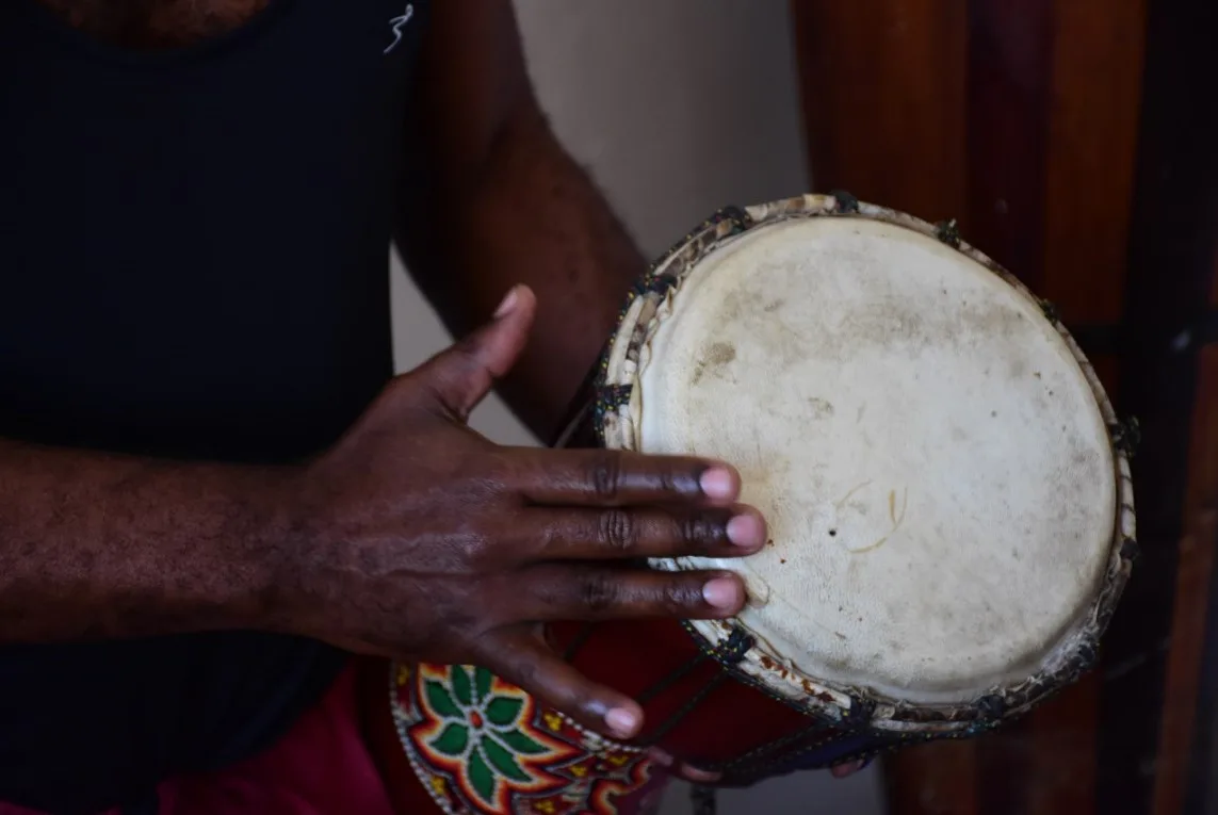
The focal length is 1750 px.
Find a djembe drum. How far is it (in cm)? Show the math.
Pixel: (854, 499)
Opposite edges: (403, 809), (1049, 315)
Size in pixels = √((1049 - 403)² + (809 - 315)²) = 813 px
True size ≈ 31.5 cm
Distance from the camera = focal length · true size / size in pixels = 1750 · 31.5 / 813 = 67.8 cm
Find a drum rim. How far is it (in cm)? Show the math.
Pixel: (758, 655)
Opposite edges: (665, 256), (1030, 704)
Size in pixels = √((1030 - 665)² + (704 - 256)²) = 578 px
True size ≈ 22.3 cm
Distance from the camera = focal length · true size / size in pixels = 1750 · 22.3 / 578 = 67.5 cm
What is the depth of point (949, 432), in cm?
68.1
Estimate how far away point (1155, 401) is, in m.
0.902
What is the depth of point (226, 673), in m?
0.796
